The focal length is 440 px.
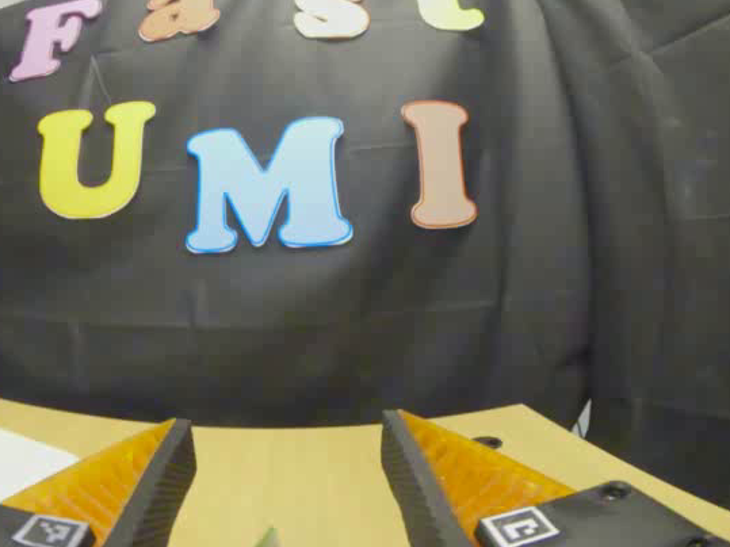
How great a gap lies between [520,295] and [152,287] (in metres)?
0.702

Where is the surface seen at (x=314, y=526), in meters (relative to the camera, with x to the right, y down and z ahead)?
(-0.033, 0.278, 0.345)

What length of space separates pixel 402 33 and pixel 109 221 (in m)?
0.764

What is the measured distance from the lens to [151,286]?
74.3cm

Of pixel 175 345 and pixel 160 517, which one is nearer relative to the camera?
pixel 160 517

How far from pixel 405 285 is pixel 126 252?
540 millimetres

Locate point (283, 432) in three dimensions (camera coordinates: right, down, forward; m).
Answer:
(-0.107, 0.267, 0.581)

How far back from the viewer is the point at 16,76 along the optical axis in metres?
0.661

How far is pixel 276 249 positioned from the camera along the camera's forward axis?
0.776 meters

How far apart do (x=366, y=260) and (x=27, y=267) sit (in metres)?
0.706

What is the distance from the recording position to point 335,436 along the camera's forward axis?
1.868 ft

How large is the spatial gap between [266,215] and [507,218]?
461 millimetres

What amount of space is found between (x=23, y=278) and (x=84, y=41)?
644 mm

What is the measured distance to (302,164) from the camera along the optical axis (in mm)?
775

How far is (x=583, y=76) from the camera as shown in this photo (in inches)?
29.65

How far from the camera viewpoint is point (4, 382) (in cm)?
67.0

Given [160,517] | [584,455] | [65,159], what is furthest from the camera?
[65,159]

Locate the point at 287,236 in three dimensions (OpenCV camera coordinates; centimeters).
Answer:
(-14.2, -7.7, 78.0)

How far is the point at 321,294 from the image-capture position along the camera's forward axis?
79.2cm

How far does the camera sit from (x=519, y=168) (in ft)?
2.553

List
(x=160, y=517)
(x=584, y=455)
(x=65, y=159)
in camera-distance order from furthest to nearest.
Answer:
(x=65, y=159)
(x=584, y=455)
(x=160, y=517)
